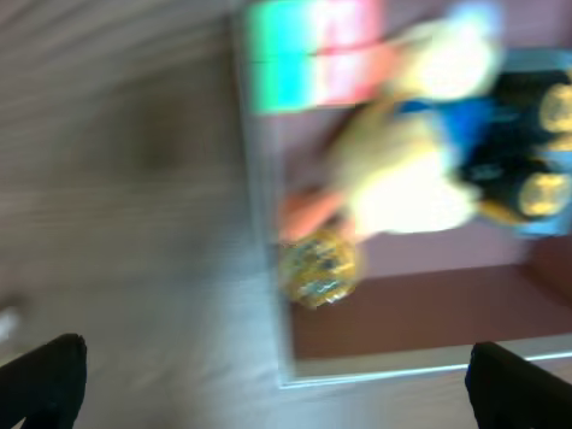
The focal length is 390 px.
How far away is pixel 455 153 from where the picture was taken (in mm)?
205

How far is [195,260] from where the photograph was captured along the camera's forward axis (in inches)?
10.77

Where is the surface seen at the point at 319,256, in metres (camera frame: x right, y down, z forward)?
(0.020, 0.025, 0.240)

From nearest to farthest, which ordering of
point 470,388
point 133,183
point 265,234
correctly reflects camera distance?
point 470,388
point 133,183
point 265,234

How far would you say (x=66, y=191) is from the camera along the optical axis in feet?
0.811

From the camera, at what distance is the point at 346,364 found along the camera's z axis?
21.1 cm

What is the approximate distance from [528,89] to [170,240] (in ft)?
0.740

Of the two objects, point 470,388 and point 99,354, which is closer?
point 470,388

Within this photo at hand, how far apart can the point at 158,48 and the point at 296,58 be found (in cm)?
9.2

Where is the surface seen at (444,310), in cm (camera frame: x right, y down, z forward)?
(10.2, 6.2, 25.2)

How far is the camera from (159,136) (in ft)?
0.783

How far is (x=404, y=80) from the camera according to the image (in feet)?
0.641

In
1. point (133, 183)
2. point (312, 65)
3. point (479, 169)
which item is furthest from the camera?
point (133, 183)

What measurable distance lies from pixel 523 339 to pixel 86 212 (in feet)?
0.910

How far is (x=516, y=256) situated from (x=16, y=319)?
1.213ft

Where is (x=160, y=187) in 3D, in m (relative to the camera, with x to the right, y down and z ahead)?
(-0.081, -0.018, 0.251)

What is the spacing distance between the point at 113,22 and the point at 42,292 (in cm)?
19.0

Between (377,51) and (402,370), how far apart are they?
0.162 m

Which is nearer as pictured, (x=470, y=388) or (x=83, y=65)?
(x=470, y=388)

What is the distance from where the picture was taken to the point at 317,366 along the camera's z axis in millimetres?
209

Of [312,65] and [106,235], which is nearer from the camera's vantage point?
[312,65]

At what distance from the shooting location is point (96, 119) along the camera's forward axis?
0.761 ft

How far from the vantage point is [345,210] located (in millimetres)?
221
